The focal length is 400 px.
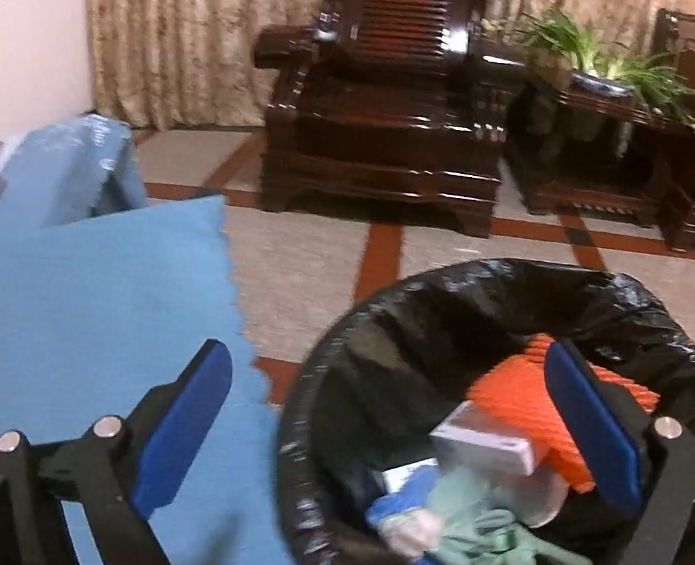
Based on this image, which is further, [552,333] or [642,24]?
[642,24]

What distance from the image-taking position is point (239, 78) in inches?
75.12

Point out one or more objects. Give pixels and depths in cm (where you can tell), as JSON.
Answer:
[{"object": "black bag", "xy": [360, 331], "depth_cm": 30.8}, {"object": "orange foam net", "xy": [524, 396]}, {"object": "white box", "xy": [484, 443], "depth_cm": 29.2}, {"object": "green glove", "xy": [490, 548], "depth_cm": 26.3}, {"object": "blue cloth", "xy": [26, 331]}, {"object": "potted plant", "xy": [602, 62], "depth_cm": 113.5}]

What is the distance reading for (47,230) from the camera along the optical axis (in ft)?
1.37

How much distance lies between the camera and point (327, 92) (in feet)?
4.50

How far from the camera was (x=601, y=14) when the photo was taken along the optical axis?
129.5cm

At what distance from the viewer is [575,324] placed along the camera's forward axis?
1.077ft

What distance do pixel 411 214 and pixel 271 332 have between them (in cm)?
68.0

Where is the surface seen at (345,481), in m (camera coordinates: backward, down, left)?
(-0.264, 0.143, 0.004)

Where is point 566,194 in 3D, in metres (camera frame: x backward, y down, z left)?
(-1.360, -0.324, -0.836)

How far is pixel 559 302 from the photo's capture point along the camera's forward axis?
0.34 meters

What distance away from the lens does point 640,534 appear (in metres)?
0.04

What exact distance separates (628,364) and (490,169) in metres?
1.00

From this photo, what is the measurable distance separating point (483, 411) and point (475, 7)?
5.317 feet

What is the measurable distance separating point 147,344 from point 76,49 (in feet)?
8.04

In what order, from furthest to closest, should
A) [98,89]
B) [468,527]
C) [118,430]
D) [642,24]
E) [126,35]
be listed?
[98,89] > [126,35] > [642,24] > [468,527] > [118,430]

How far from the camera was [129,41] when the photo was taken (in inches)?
69.75

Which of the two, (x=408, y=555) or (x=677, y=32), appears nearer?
(x=408, y=555)
